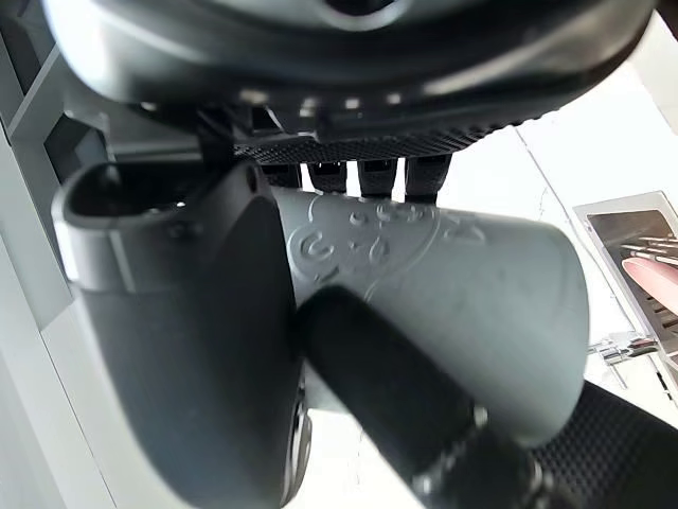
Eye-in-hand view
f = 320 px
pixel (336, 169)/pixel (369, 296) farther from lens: pixel (336, 169)
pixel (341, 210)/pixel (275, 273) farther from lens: pixel (341, 210)
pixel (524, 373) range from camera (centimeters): 7.7
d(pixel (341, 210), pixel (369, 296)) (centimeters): 2.9
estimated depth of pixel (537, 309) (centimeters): 8.0
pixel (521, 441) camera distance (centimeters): 7.1
